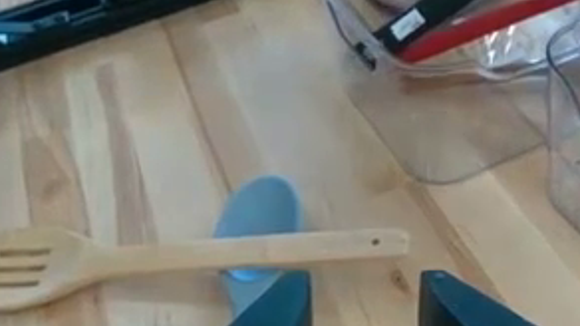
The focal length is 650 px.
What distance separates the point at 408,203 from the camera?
420mm

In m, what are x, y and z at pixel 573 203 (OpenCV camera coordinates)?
(0.178, 0.026, 0.398)

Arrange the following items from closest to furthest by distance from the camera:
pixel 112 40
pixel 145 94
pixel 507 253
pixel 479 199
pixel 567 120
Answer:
pixel 507 253, pixel 479 199, pixel 567 120, pixel 145 94, pixel 112 40

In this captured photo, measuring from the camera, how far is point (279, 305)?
0.290 ft

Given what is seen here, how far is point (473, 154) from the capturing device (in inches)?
17.37

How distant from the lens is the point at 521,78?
48.6cm

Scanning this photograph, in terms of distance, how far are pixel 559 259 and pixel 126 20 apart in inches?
17.42

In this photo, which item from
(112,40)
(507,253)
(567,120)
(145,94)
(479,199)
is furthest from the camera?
(112,40)

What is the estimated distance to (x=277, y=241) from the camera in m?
0.379

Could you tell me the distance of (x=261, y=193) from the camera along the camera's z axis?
42.2 cm

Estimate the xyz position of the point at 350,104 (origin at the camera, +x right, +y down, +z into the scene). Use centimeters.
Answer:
(4.7, -4.4, 49.7)

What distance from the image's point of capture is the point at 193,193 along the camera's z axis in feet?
1.509

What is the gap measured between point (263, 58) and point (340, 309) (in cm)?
25.7

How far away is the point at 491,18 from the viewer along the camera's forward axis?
1.508 feet

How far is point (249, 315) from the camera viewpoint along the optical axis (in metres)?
0.085

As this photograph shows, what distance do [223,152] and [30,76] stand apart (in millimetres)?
227

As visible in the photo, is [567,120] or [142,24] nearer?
[567,120]

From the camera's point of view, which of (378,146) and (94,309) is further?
(378,146)

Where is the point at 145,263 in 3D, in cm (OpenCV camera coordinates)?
(-8.8, 6.2, 39.9)

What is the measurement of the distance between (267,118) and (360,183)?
0.336 feet

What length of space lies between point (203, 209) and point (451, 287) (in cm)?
36.2

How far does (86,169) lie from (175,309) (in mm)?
157

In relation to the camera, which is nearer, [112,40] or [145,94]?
[145,94]
